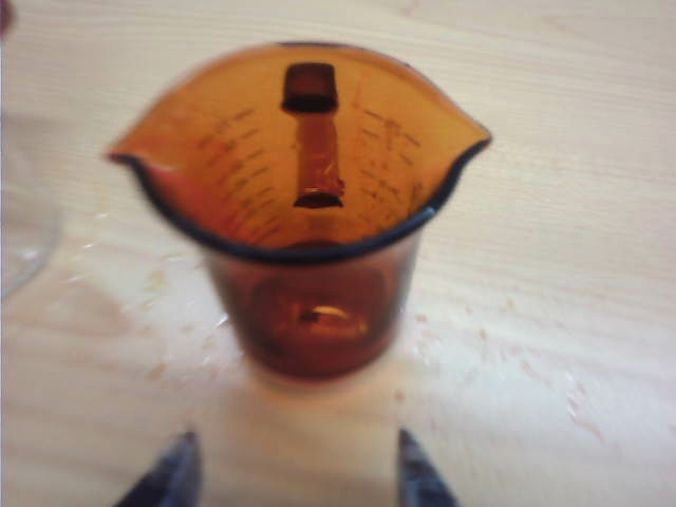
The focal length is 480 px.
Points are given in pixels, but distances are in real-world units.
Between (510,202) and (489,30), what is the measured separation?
10.7 centimetres

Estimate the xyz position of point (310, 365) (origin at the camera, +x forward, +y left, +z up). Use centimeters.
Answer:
(12.5, 0.9, -3.0)

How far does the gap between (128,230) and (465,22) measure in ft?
0.581

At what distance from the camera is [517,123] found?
18.5cm

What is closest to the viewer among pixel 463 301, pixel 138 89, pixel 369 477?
pixel 369 477

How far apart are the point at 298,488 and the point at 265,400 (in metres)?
0.022

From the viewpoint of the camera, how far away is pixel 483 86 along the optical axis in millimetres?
199

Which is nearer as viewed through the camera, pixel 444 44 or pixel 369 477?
pixel 369 477

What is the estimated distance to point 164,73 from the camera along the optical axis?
0.203 m

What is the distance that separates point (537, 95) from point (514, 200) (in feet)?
0.197

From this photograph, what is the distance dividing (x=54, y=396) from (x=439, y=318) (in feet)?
0.339

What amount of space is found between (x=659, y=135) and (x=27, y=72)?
0.837ft

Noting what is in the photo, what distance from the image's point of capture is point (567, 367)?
5.02 inches

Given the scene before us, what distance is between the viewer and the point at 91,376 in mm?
126

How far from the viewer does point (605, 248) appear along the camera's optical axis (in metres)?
0.150

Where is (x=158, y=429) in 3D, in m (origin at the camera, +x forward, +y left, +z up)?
(0.118, 0.045, -0.043)

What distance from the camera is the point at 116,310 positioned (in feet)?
0.450

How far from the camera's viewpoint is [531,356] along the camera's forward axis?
129 millimetres

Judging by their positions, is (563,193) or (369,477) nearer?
(369,477)

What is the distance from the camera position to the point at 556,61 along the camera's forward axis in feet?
0.683

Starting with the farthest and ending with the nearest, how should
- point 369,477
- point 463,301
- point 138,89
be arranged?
1. point 138,89
2. point 463,301
3. point 369,477

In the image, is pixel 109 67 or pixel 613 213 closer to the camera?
pixel 613 213

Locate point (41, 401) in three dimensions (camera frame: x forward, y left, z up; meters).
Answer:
(0.122, 0.077, -0.038)
